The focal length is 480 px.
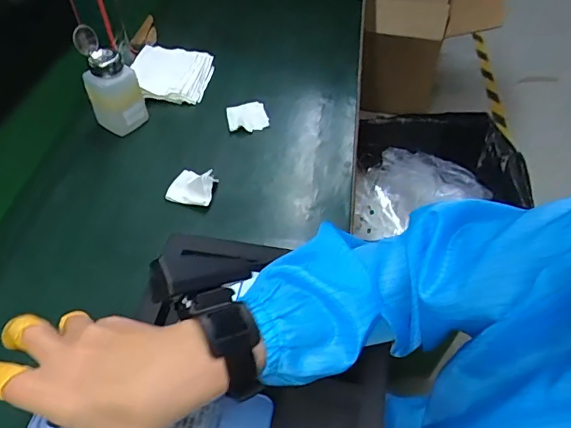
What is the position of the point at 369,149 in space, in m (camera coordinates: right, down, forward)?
(0.152, -0.117, 0.868)

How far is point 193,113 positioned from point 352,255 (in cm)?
39.2

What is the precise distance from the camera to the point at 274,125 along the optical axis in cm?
64.4

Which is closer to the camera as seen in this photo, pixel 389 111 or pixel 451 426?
pixel 451 426

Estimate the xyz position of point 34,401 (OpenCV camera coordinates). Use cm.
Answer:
(-15.2, 11.4, 29.1)

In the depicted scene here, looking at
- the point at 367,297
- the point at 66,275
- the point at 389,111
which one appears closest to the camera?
the point at 367,297

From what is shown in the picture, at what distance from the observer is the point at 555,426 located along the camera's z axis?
9.10 inches

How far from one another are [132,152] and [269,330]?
14.82 inches

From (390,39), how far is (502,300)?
137.1 cm

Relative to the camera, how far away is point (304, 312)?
12.90 inches

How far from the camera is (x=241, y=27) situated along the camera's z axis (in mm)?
1252

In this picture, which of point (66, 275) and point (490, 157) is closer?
point (66, 275)

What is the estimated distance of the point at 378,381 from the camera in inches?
14.75

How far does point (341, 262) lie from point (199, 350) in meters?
0.12

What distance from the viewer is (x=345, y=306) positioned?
321mm

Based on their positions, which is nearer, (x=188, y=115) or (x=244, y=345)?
(x=244, y=345)

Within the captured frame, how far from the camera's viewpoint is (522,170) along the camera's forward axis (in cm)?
75.3

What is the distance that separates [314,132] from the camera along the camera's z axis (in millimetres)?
627

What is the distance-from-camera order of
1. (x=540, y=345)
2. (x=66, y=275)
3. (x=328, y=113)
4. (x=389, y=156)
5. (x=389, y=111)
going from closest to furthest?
(x=540, y=345)
(x=66, y=275)
(x=328, y=113)
(x=389, y=156)
(x=389, y=111)

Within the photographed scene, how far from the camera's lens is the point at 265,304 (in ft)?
1.08

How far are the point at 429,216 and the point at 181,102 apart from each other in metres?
0.43

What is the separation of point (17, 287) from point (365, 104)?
1.37m

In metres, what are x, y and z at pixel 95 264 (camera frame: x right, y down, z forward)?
(-0.199, 0.053, 0.503)
